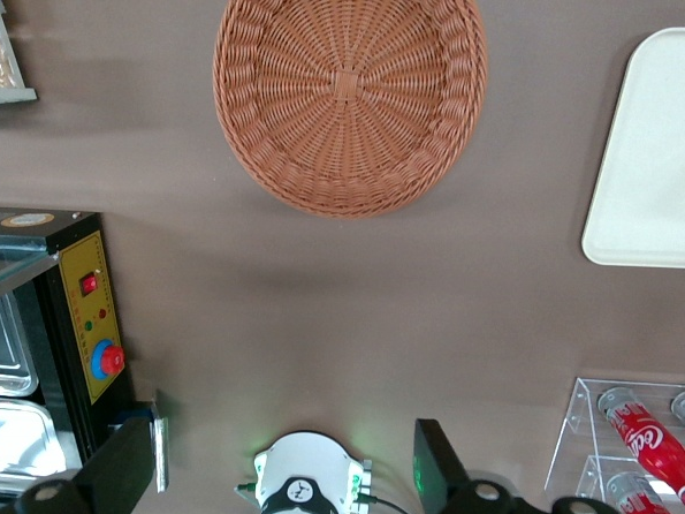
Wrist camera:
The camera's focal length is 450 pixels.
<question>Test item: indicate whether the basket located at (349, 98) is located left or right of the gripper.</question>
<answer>right</answer>
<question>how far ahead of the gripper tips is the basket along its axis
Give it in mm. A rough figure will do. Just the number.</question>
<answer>397</answer>
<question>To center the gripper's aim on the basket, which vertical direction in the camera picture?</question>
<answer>up</answer>
